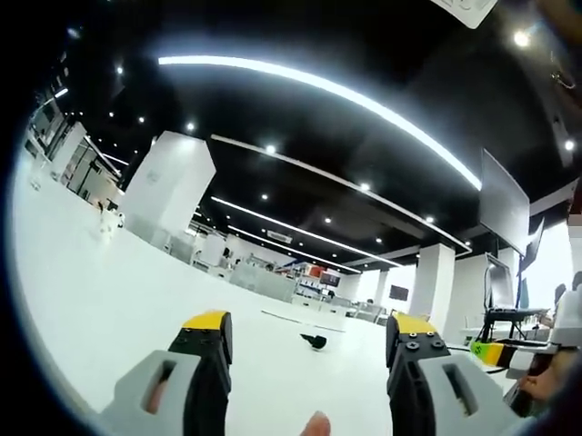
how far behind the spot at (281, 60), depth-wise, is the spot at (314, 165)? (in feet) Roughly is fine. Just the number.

6

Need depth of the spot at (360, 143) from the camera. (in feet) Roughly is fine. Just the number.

9

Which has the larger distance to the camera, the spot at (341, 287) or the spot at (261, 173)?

spot at (341, 287)

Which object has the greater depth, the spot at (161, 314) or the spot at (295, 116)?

spot at (295, 116)

